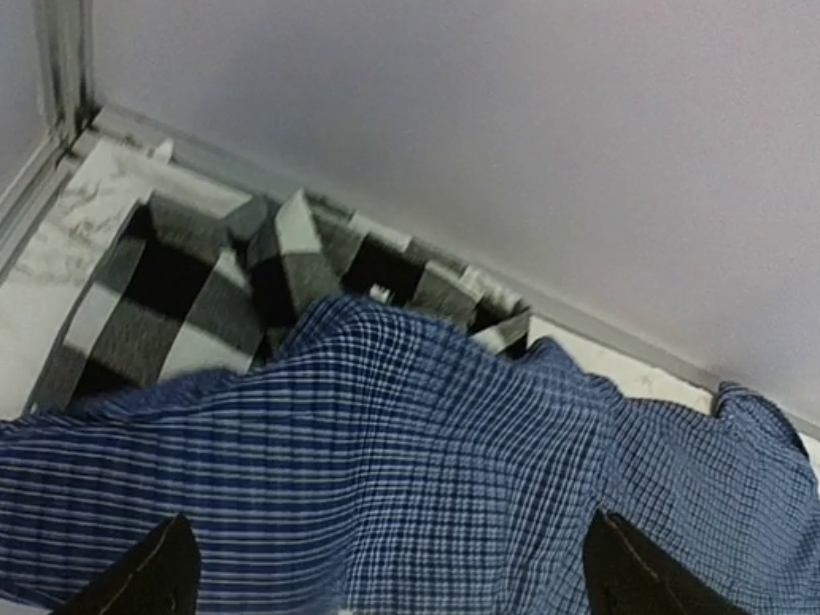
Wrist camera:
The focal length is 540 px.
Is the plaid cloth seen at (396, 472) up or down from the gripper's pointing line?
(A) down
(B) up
(A) down

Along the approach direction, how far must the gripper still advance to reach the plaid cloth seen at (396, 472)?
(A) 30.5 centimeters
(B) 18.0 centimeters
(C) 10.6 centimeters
(C) 10.6 centimeters

